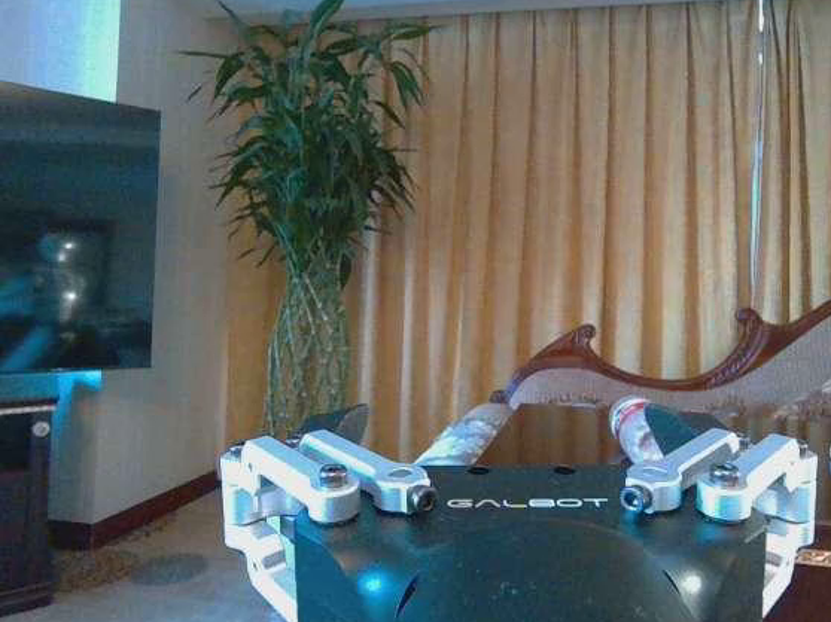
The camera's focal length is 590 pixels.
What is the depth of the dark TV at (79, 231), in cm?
201.6
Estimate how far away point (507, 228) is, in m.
2.73
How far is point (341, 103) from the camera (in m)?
2.32
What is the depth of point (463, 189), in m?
2.78
